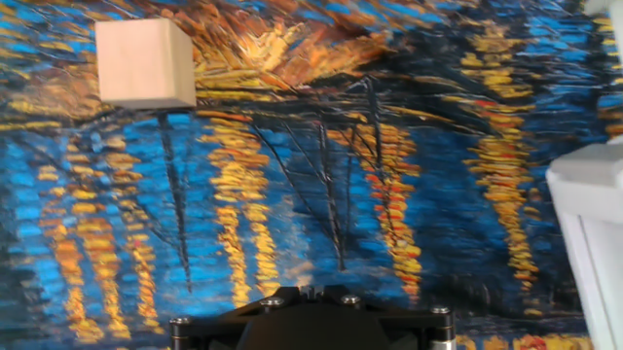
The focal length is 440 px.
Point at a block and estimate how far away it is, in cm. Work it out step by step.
Position in the image: (146, 64)
Endpoints: (98, 66), (193, 61)
Apparent span = √((193 − 98)² + (66 − 61)²) = 95 px
Physical span ≈ 7.8 cm
Distance = focal length × physical span ÷ apparent span = 440 × 7.8 ÷ 95 = 36.1 cm
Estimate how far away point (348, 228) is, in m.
0.410
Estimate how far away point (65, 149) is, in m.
0.408
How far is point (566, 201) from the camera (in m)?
0.392
